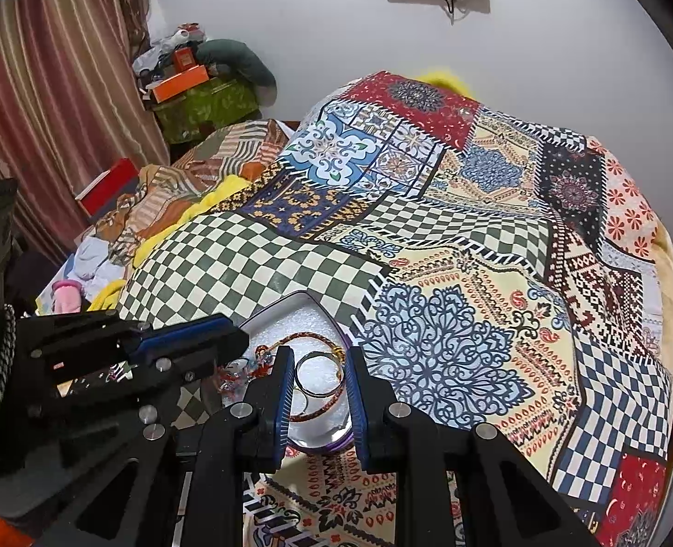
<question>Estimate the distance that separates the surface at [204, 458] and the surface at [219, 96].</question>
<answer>159.1 cm</answer>
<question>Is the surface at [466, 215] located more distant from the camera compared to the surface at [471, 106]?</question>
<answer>No</answer>
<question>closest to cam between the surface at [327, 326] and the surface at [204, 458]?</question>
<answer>The surface at [204, 458]</answer>
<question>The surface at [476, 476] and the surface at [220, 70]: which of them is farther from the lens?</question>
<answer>The surface at [220, 70]</answer>
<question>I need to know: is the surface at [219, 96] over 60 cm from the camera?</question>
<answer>Yes</answer>
